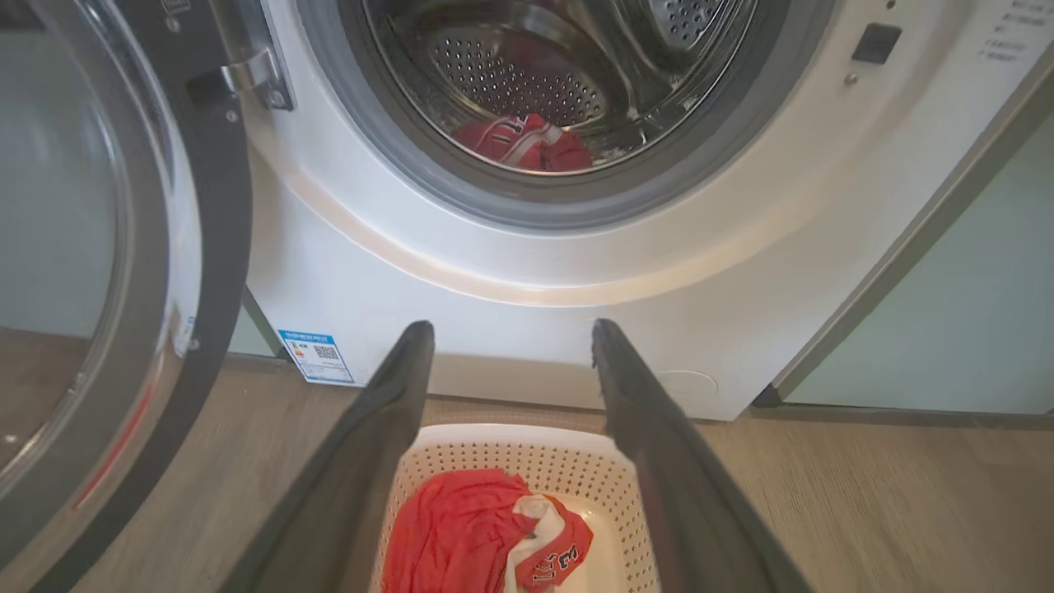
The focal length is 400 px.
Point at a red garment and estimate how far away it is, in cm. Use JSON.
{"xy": [459, 528], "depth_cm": 42.3}
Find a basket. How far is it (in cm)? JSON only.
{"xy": [569, 462], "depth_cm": 44.2}
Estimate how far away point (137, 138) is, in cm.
19.2
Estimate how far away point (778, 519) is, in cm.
48.4
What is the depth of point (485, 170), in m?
0.368
